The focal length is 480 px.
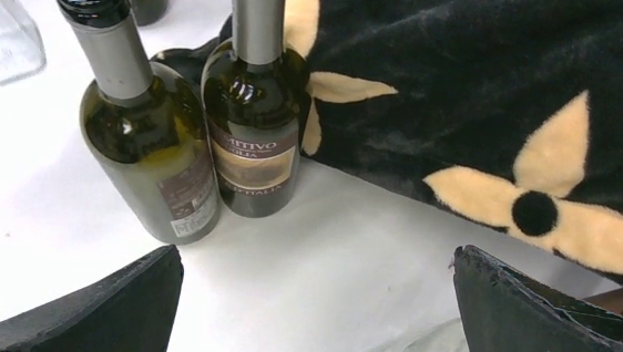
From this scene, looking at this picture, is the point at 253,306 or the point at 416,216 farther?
the point at 416,216

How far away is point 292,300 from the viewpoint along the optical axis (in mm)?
447

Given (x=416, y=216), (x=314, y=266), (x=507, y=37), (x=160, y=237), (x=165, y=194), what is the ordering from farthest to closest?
(x=416, y=216) > (x=314, y=266) > (x=160, y=237) > (x=165, y=194) > (x=507, y=37)

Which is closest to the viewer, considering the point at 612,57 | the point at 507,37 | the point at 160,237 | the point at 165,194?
the point at 612,57

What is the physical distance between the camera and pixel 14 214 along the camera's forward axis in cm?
45.2

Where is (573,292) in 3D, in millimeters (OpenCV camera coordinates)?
(270, 120, 479)

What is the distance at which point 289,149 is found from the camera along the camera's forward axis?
1.160ft

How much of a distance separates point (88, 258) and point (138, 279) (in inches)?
14.63

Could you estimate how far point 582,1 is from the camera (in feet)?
0.779

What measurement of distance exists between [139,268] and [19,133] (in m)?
0.445

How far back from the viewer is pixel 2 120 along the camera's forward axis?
48.8 cm

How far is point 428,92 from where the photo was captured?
1.048 feet

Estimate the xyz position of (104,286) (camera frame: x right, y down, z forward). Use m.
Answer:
(-0.048, 0.026, 0.111)

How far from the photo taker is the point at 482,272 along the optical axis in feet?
0.394

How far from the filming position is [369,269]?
467 mm

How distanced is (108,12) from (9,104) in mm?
362

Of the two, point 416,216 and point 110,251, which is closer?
point 110,251

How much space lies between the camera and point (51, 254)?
44.0 centimetres

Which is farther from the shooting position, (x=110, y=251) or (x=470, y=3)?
(x=110, y=251)

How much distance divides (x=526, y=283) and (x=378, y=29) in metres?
0.243

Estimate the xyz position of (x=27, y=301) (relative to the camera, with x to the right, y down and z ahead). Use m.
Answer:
(-0.252, 0.112, 0.421)

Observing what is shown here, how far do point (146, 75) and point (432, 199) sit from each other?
22.0 centimetres

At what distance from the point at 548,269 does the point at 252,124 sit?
35.8cm
